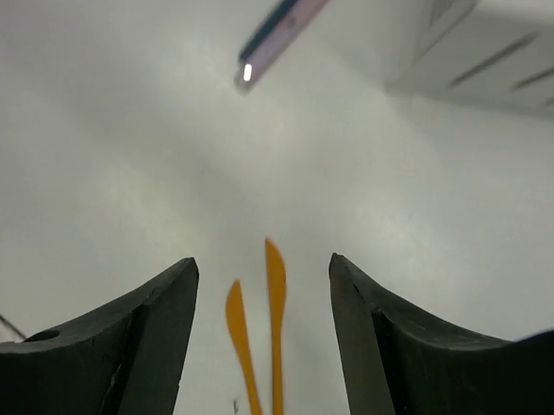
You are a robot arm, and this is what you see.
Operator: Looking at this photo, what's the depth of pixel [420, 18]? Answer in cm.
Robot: 28.4 centimetres
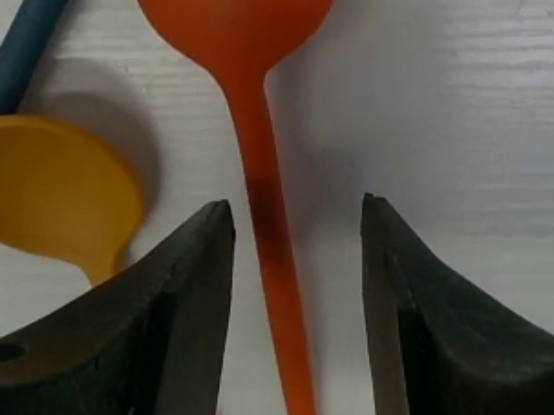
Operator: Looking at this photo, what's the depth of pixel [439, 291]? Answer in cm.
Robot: 9.4 centimetres
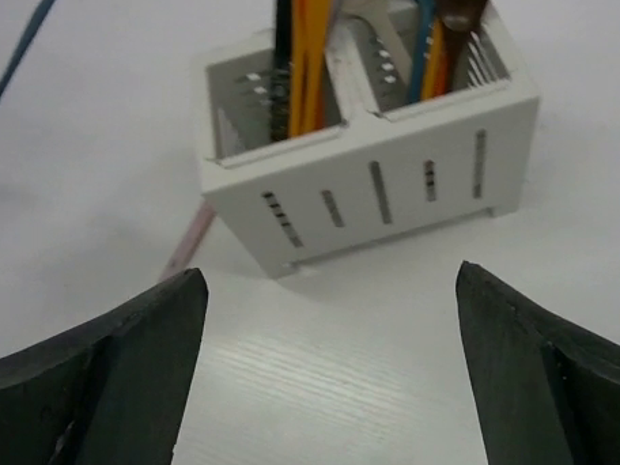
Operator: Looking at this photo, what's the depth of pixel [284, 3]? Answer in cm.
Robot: 31.2 centimetres
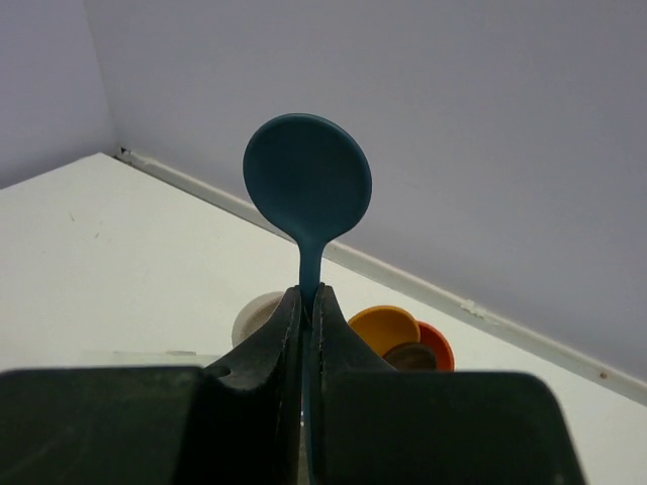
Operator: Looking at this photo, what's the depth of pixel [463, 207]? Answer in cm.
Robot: 42.0 centimetres
